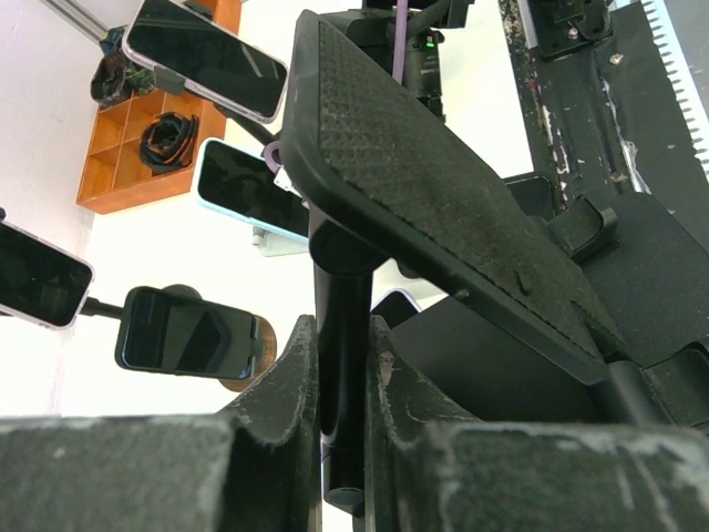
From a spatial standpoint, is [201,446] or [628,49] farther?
[628,49]

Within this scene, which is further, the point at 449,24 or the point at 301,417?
the point at 449,24

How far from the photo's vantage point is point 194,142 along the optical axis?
26.39 inches

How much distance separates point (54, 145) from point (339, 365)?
2.856 feet

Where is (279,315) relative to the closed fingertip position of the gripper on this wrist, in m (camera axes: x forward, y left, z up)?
(0.421, 0.087, -0.040)

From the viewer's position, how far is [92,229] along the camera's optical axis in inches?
31.59

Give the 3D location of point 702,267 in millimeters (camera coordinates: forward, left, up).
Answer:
(112, -82, 0)

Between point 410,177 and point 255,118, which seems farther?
point 255,118

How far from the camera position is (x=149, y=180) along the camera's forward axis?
2.271ft

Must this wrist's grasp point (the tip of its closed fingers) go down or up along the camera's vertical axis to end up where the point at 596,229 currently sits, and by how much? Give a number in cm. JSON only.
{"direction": "up", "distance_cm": 2.9}

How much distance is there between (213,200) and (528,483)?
46.5cm

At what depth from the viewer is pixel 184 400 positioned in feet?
1.962

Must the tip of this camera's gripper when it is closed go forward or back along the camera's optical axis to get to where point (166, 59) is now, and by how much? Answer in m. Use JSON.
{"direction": "forward", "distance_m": 0.281}

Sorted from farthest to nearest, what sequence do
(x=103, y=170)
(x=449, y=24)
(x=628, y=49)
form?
(x=103, y=170) > (x=628, y=49) > (x=449, y=24)

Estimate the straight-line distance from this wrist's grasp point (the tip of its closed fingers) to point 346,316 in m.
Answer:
0.054

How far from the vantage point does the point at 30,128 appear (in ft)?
2.483

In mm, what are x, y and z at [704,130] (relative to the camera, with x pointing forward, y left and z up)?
(417, -306, 119)

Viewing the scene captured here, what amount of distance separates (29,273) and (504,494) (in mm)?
517

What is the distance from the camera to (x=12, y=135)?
2.389ft

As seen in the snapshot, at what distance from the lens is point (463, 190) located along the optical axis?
92mm

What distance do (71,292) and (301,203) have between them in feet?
0.811

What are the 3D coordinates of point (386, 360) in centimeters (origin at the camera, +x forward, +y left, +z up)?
(10.4, -0.7, -2.1)

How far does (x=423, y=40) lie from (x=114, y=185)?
1.858 ft

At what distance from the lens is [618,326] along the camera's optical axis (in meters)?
0.114

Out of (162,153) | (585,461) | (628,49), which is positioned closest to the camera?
(585,461)

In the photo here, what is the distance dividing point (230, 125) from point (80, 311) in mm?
348

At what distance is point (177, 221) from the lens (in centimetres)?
70.9
